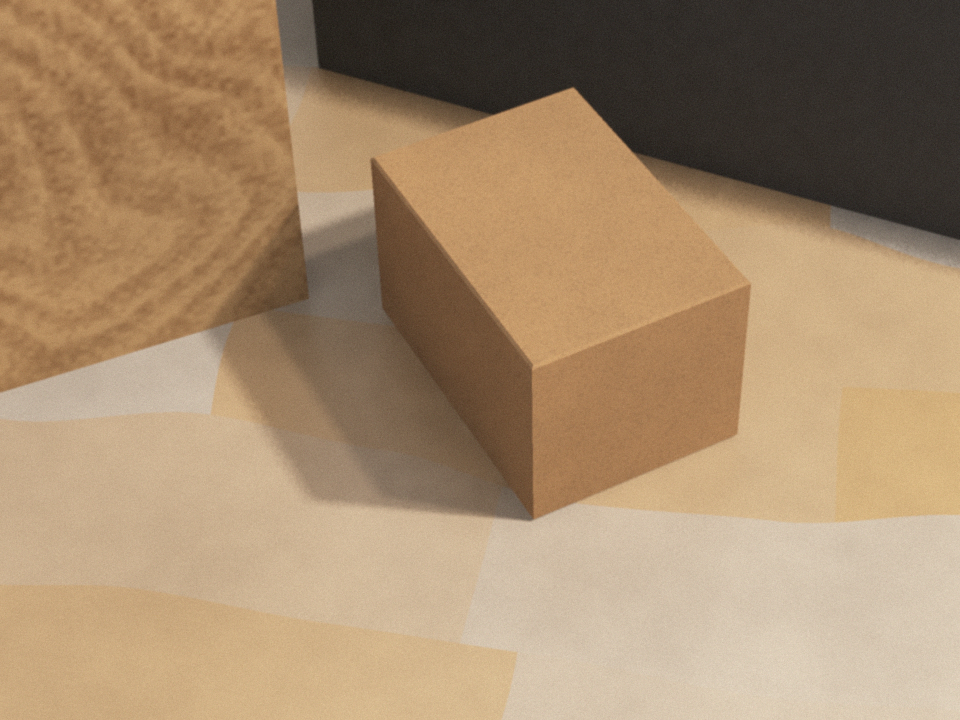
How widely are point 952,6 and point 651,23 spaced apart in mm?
92

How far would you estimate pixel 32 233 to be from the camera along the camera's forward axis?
0.567 meters

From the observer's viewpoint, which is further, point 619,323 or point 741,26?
point 741,26

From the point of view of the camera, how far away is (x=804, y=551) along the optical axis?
1.813 feet

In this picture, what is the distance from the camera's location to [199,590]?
0.548 meters

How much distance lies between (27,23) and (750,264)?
0.743 ft

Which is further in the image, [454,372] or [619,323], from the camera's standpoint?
[454,372]

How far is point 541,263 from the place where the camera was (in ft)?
1.794

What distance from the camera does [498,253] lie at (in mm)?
550

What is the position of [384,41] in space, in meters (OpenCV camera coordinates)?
(-0.031, -0.102, 0.681)

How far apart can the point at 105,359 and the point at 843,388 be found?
210 mm

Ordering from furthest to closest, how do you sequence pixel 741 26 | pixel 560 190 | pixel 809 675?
pixel 741 26, pixel 560 190, pixel 809 675

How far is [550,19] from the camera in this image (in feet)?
2.117

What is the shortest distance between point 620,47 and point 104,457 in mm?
198

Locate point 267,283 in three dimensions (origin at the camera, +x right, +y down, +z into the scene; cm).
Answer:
(-6.1, -2.2, 61.3)

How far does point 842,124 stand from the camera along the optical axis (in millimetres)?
625

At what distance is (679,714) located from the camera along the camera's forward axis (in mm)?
518
